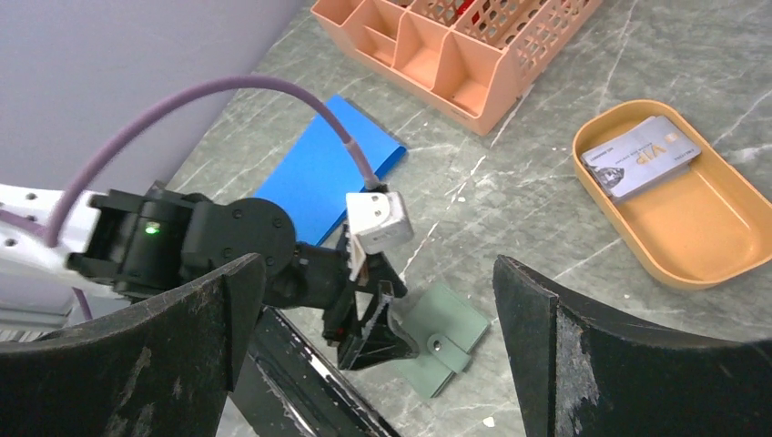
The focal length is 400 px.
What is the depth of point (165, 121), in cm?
70.3
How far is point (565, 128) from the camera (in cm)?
46.5
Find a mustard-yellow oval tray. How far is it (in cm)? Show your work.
Position in the image: (693, 227)
Edge pixels: (592, 120), (743, 271)
Span in the image = sqrt((743 - 592)^2 + (271 - 120)^2) = 214 px
Real span: about 19.3 cm
Depth = focal length * real span / span in the image = 400 * 19.3 / 214 = 36.1 cm
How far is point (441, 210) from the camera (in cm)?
49.2
